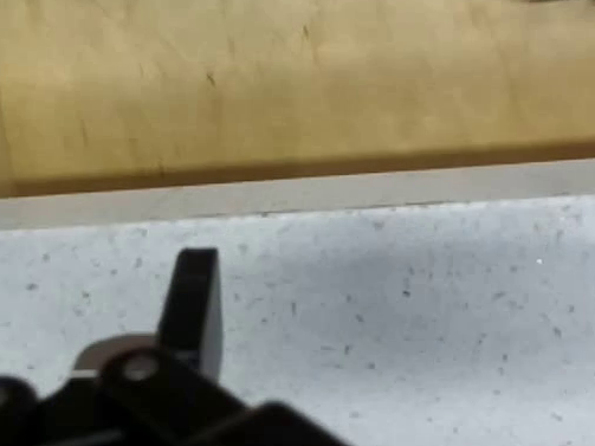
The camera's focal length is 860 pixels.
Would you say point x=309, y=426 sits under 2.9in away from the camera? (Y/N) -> N.
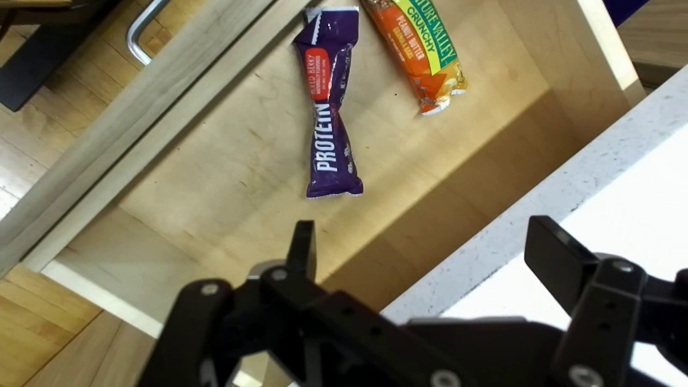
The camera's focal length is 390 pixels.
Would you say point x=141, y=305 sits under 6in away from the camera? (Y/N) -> N.
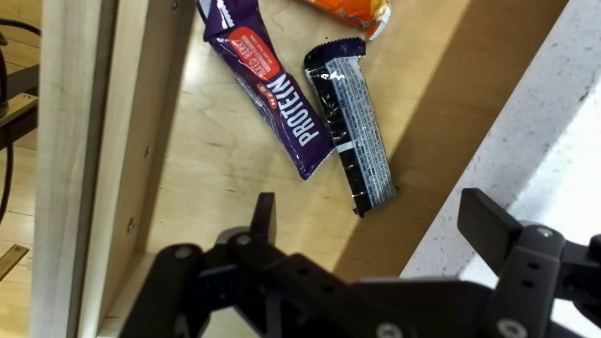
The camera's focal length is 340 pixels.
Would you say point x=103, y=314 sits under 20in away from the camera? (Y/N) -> Y.
